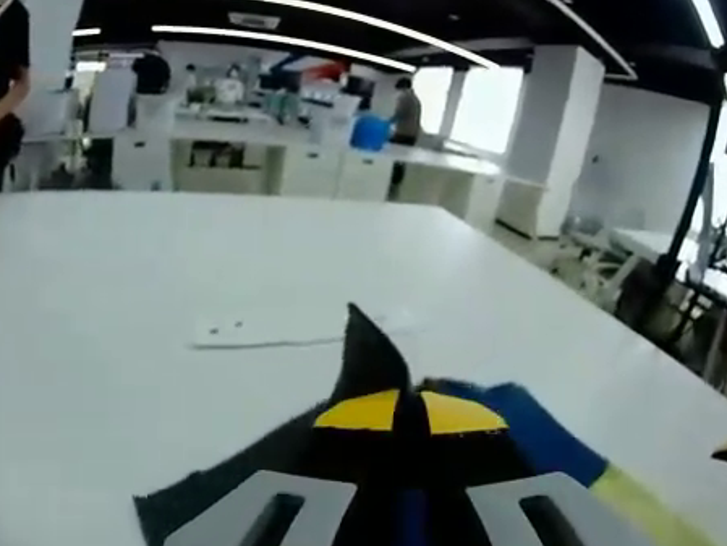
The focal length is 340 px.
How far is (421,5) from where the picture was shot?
3.588 metres

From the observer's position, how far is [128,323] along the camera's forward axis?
0.348 metres

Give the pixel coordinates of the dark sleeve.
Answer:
[361, 347]

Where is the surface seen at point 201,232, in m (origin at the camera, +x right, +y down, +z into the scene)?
(-0.318, -0.073, 0.617)

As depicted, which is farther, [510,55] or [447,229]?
[510,55]

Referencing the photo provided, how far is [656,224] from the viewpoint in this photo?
10.303 feet

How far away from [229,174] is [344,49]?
11.414ft

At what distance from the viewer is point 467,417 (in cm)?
9.2

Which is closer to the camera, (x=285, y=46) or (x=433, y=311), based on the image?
(x=433, y=311)

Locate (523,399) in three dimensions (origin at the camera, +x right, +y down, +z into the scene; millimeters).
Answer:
(176, 147, 341)

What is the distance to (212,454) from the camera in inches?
9.37

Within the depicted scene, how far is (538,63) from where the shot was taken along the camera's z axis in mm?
3510

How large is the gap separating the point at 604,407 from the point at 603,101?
5245 millimetres

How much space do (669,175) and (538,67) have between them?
7.480ft

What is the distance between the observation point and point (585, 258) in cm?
281.3

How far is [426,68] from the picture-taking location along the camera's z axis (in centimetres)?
571.4

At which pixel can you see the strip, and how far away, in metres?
(258, 332), 0.397 metres

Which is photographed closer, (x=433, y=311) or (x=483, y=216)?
(x=433, y=311)

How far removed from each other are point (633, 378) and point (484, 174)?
2.715 m
